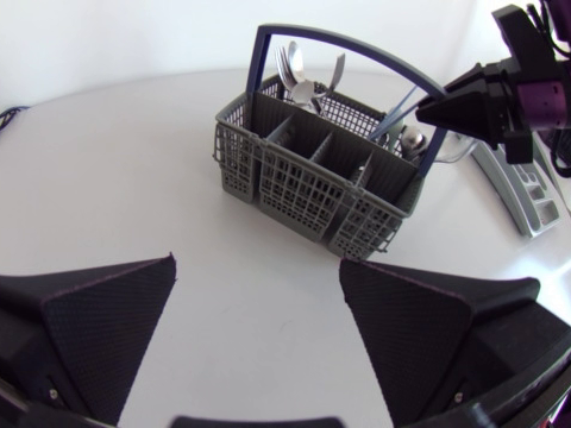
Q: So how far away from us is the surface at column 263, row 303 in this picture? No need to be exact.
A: approximately 28 centimeters
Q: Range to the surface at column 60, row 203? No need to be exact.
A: approximately 29 centimeters
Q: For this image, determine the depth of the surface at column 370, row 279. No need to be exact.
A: approximately 9 centimeters
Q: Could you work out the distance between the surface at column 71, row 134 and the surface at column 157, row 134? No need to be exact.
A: approximately 19 centimeters
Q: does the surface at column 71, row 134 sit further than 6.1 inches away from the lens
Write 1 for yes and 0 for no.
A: 1
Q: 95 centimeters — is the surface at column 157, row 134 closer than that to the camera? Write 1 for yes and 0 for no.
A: 1
